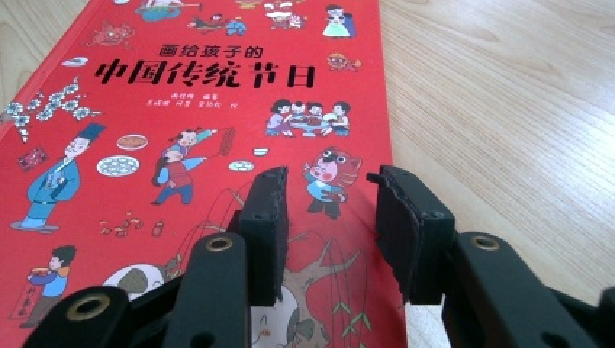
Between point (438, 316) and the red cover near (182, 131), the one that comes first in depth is point (438, 316).
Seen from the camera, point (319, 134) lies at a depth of 5.2 in.
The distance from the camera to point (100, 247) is 4.3 in.
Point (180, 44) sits 6.5 in from the camera.
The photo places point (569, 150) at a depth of 5.5 in.
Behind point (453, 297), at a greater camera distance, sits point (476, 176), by 2.6 in.
